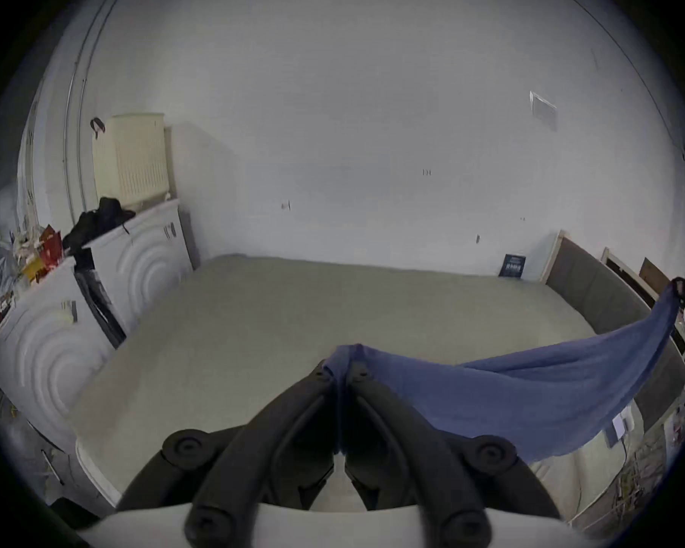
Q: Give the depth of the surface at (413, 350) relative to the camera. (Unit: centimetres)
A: 58.3
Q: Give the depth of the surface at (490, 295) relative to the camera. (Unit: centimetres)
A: 83.5
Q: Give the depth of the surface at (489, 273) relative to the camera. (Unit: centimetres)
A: 104.4
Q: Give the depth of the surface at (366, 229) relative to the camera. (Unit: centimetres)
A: 99.5
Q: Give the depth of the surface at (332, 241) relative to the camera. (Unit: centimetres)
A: 103.8
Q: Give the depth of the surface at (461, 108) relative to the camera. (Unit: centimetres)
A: 66.2
